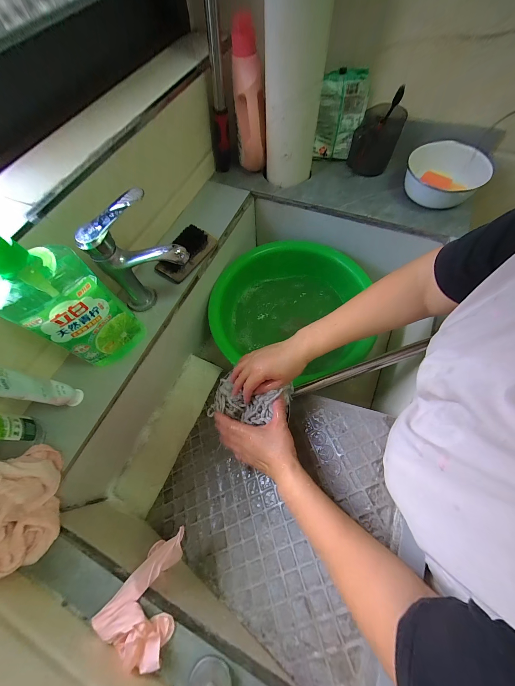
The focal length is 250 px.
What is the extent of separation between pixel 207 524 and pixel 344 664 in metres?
0.243

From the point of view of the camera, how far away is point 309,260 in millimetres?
630

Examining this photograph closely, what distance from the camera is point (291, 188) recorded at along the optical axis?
23.29 inches

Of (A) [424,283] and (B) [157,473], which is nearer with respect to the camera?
(A) [424,283]

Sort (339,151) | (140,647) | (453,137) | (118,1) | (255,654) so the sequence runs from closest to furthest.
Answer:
(140,647) < (255,654) < (118,1) < (453,137) < (339,151)

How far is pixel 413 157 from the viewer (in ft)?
1.784

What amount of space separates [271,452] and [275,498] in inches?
4.04

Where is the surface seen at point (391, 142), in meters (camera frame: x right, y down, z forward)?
(0.295, -0.442, 0.539)

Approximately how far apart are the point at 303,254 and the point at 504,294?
0.455 meters

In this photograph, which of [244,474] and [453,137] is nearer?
[244,474]

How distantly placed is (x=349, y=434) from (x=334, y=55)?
71.1 centimetres

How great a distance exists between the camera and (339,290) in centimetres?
62.6

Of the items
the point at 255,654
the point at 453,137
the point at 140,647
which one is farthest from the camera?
the point at 453,137

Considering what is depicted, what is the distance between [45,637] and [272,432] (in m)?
0.321

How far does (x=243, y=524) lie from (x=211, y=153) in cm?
78.8

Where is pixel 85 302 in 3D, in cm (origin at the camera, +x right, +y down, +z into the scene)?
(-21.9, -5.1, 30.9)

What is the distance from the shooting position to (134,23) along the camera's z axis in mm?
438

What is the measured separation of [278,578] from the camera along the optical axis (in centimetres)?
34.7

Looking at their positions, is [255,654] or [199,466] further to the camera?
[199,466]

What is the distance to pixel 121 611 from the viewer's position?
0.283m

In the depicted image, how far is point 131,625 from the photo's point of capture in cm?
27.3

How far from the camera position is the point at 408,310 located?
0.339 meters

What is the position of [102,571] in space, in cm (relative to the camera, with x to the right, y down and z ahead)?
(-19.5, 28.7, 31.0)
